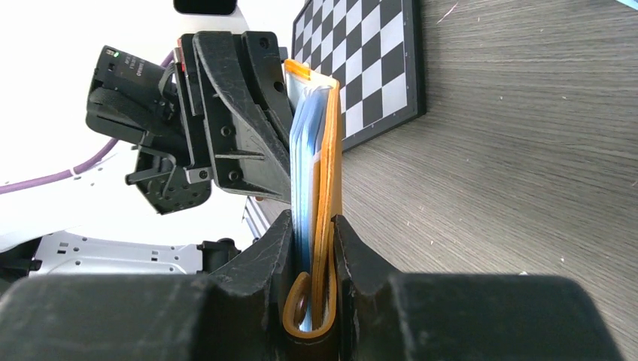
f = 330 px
> what is distance of the spot at x=145, y=80 to the camera
A: 2.4 in
B: 5.0 in
C: 10.1 in
C
> How far does the camera sit from the spot at x=226, y=135?
A: 8.2 in
B: 5.4 in
A
> What's the length of the vector from the spot at x=145, y=80 to the spot at x=229, y=244?
A: 26.5 in
B: 13.7 in
B
> As seen in the photo, which lies farther from the camera: the spot at x=391, y=61 or the spot at x=229, y=244?
A: the spot at x=391, y=61
B: the spot at x=229, y=244
B
> Is the spot at x=147, y=212 more distant from the camera than 21 in?
A: No
B: Yes
A
> Work out how far the spot at x=232, y=48 is from the camera's viewpoint.
A: 5.5 in
B: 11.4 in
C: 7.9 in
C
